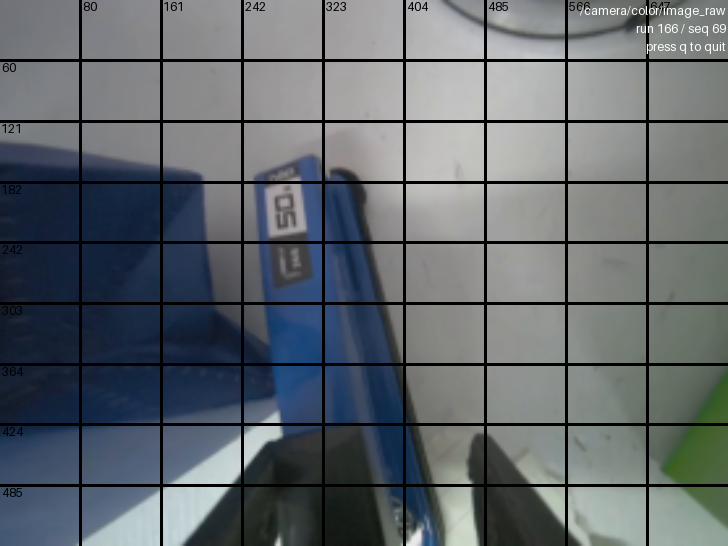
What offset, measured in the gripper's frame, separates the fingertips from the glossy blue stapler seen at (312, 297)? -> Should be 17 mm left, 39 mm up and 20 mm forward.
